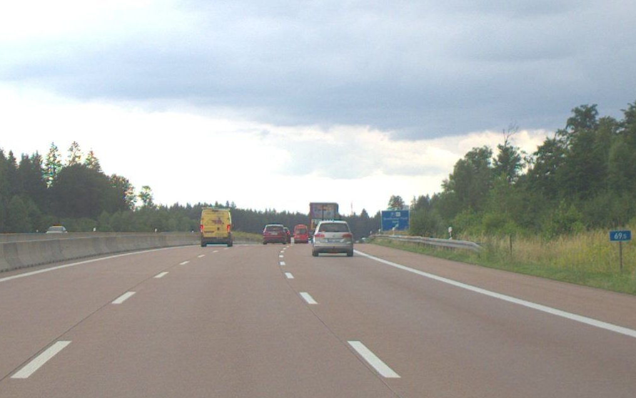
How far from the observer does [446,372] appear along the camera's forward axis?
20.8m

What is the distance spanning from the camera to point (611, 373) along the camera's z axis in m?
20.9

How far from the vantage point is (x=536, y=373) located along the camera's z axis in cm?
2086

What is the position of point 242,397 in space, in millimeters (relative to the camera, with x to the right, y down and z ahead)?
(-630, 1641, 17815)

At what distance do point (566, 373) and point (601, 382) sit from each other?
106 centimetres

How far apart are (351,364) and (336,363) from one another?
16cm

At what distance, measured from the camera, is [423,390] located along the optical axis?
18.8 m

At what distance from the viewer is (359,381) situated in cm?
1965

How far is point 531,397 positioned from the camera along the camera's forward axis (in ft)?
59.4

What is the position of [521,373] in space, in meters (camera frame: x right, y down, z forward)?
(1.97, 1.68, 20.85)

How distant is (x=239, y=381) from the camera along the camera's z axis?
767 inches

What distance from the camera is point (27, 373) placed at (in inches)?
783

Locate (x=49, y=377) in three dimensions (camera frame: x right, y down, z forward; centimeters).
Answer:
(-250, 165, 1988)

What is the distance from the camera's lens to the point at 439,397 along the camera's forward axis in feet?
59.2
